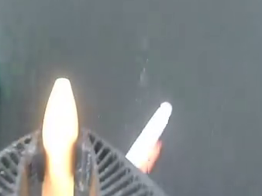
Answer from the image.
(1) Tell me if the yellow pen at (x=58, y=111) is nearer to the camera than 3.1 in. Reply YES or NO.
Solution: NO
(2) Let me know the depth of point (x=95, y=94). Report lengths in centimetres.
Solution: About 32.1 cm
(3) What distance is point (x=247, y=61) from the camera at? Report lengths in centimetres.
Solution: About 39.1 cm
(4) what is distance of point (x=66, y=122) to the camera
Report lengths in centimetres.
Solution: About 12.3 cm
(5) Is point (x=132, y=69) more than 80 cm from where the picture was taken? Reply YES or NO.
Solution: NO
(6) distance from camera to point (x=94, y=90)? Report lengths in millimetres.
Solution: About 322 mm
